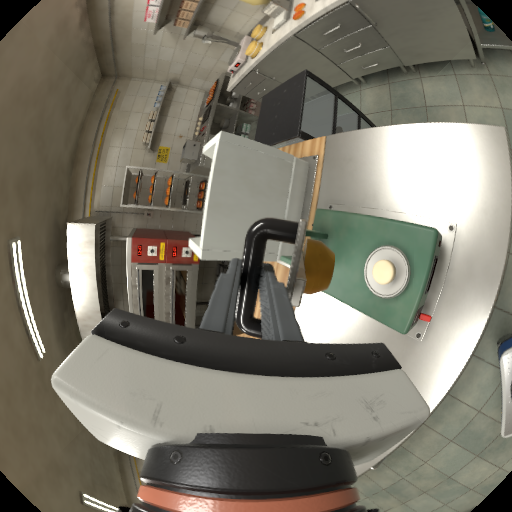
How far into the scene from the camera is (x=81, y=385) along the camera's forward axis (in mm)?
32

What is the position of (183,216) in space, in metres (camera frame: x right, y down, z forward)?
(-1.135, -0.618, 2.973)

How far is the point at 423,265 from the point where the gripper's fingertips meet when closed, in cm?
32.6

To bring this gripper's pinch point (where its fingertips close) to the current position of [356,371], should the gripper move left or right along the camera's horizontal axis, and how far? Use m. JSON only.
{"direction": "right", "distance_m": 0.044}

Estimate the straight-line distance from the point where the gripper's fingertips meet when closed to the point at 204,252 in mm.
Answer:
386

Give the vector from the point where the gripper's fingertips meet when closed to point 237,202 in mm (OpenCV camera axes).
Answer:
(-49, -173, 368)

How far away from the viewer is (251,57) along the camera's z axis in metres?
1.18

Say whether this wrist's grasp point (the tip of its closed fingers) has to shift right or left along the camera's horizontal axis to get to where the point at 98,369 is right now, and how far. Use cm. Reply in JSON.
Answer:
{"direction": "left", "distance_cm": 4.2}

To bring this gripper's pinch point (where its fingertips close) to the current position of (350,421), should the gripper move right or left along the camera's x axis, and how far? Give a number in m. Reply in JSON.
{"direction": "right", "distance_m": 0.033}

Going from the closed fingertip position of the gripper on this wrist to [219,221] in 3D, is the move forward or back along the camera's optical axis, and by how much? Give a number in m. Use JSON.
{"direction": "forward", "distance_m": 0.356}

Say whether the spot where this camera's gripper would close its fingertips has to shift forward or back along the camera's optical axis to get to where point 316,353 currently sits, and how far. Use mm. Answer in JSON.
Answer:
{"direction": "back", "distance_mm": 137}

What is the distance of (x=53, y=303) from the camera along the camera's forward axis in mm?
1581

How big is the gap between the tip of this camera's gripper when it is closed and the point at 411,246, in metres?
0.32

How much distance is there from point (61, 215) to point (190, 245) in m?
2.72

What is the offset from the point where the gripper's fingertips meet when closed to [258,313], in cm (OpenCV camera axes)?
(1.8, 26.7, 75.6)

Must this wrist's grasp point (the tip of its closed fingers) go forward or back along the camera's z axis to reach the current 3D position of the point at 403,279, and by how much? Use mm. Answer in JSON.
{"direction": "forward", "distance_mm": 106}

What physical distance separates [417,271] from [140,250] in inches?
93.19

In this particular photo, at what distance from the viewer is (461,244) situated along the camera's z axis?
26.9 cm

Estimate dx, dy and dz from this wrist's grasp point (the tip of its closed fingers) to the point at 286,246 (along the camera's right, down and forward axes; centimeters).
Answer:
(11.4, -5.0, 50.0)

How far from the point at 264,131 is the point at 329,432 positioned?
112.0 cm
